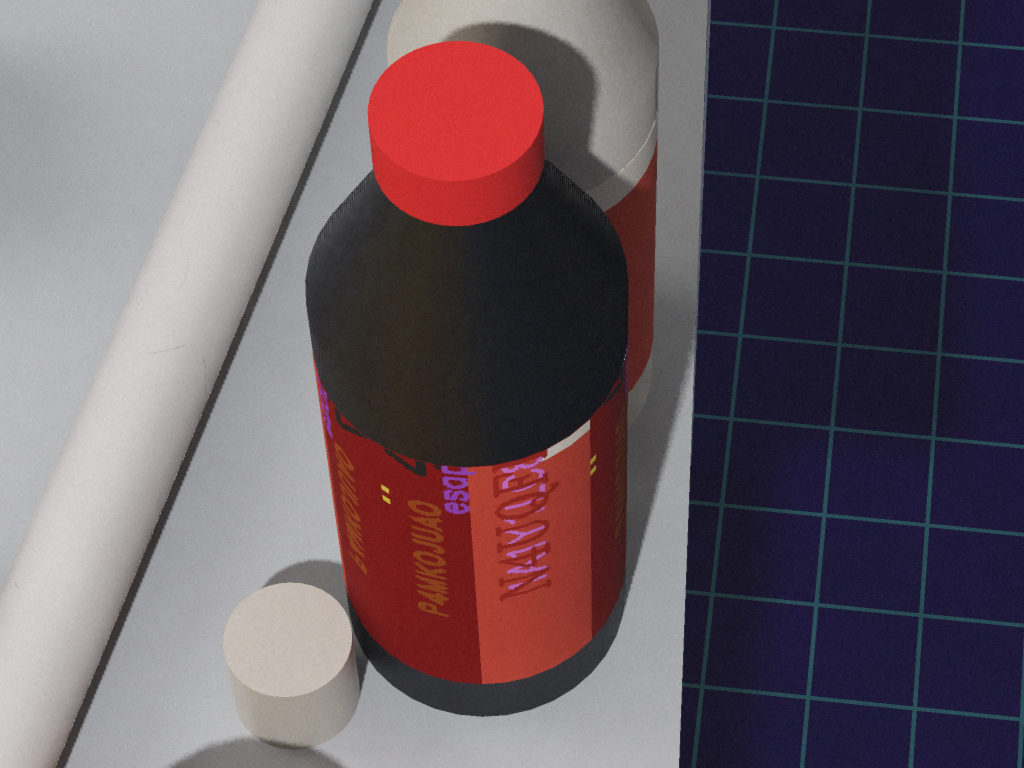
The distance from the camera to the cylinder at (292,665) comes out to 0.655 m.
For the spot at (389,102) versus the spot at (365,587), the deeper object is the spot at (365,587).
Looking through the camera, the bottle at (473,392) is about 0.573 m away.
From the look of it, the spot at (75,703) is 0.662 m from the camera.
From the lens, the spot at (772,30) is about 1.963 m away.
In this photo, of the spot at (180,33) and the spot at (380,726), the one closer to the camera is the spot at (380,726).
